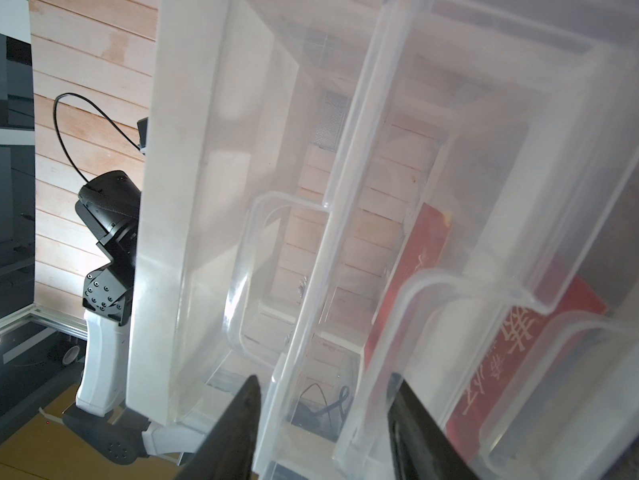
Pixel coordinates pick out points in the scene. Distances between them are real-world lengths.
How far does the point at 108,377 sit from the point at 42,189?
616 millimetres

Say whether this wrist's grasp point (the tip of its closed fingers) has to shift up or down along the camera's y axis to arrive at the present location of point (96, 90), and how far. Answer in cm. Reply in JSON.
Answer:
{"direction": "up", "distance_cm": 37.3}

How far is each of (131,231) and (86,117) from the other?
545 millimetres

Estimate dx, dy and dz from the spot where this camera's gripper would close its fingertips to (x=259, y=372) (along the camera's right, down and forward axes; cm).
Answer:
(-4.2, 3.1, 8.0)

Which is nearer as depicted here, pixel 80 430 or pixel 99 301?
pixel 99 301

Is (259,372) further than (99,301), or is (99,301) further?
(99,301)

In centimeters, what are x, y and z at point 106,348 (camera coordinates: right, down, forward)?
(-29.1, 13.8, 37.6)

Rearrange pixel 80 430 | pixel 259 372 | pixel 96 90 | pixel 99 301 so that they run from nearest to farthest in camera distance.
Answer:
pixel 259 372 < pixel 99 301 < pixel 80 430 < pixel 96 90

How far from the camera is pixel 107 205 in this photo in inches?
12.08

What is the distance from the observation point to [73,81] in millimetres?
631

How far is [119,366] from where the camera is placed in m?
0.395

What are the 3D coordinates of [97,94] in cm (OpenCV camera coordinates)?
(-51.6, -31.7, 63.2)

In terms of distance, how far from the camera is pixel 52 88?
64.1 centimetres

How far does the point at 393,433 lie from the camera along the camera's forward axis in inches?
3.46

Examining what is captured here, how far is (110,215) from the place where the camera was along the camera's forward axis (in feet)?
1.014

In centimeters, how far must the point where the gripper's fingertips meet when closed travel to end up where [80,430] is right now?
50.7

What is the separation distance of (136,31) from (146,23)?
2.8cm

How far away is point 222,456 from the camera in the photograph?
0.208 ft

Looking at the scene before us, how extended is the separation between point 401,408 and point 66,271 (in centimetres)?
102.1

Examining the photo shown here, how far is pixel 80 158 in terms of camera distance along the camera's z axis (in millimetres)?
685

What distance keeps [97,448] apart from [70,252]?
1.862ft

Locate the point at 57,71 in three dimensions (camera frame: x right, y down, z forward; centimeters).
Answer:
(-60.5, -36.3, 62.9)

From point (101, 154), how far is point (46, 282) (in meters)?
0.420

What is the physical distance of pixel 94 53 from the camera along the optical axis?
60.7 cm

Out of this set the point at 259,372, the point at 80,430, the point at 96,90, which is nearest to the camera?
the point at 259,372
